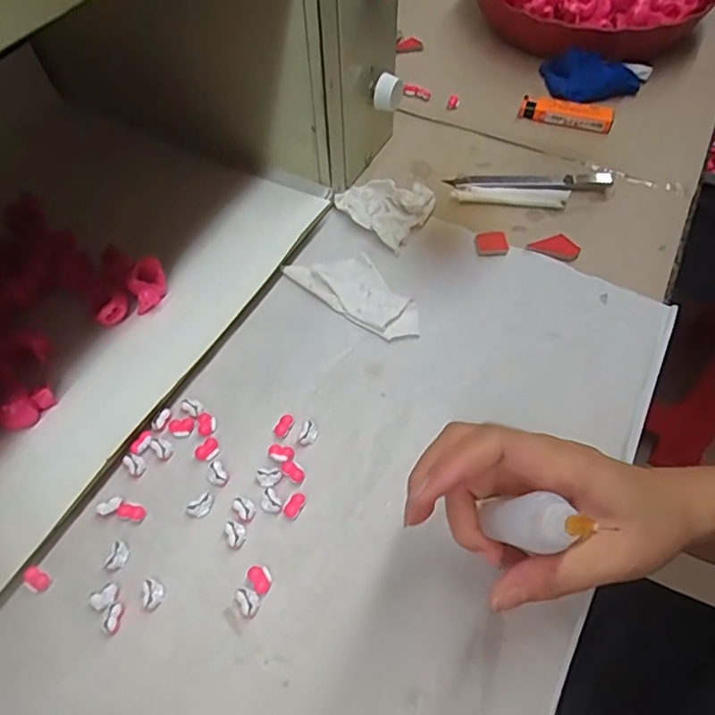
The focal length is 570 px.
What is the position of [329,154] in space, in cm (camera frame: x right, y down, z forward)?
(-2.1, -14.8, 41.4)

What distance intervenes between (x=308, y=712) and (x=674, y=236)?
0.40 metres

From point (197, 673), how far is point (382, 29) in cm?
41.5

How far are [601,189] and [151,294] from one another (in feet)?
1.16

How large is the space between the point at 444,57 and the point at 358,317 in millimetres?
342

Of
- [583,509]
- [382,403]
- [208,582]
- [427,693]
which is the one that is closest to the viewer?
[583,509]

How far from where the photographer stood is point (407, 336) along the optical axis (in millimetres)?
377

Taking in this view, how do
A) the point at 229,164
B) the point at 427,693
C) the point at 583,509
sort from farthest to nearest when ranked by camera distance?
1. the point at 229,164
2. the point at 427,693
3. the point at 583,509

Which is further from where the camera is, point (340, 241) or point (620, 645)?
point (340, 241)

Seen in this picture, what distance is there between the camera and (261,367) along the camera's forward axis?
14.54 inches

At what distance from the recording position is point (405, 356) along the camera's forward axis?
1.217ft

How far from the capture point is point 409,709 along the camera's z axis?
262 millimetres

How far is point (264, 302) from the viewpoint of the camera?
400 mm

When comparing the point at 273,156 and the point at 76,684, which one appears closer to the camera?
the point at 76,684

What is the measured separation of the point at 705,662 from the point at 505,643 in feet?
0.39

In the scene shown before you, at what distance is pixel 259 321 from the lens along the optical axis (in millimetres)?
391

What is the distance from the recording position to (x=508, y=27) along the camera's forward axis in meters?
0.56

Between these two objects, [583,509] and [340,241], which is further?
[340,241]

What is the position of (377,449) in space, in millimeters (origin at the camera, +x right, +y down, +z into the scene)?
(12, 54, 332)

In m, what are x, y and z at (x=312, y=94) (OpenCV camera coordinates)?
(-0.030, -0.176, 0.380)

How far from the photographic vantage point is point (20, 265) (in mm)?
370

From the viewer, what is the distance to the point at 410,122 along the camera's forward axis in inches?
20.02

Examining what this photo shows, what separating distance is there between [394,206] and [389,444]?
200mm
